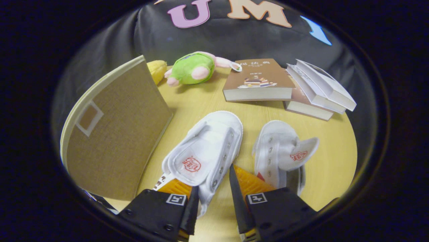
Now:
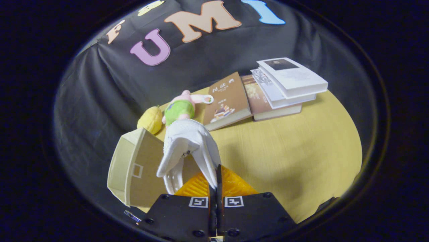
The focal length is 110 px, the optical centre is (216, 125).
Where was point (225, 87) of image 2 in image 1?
[258, 65]
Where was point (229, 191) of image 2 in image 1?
on the gripper
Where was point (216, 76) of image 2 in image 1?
[241, 58]
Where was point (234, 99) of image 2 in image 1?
[272, 76]
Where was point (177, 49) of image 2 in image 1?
[216, 20]
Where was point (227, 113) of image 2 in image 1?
[265, 85]
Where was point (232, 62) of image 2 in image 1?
[265, 52]
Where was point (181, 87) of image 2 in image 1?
hidden
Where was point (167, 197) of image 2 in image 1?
on the gripper
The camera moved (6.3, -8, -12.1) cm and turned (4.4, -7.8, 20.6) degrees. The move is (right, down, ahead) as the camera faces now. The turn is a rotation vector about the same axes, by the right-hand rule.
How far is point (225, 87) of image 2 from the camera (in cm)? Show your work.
Match in image 1: (258, 65)
Lens distortion: too large to triangulate
Depth ≈ 43.3 cm
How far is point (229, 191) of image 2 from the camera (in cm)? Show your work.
Match in image 1: it moves with the camera, so can't triangulate
Depth ≈ 8.2 cm
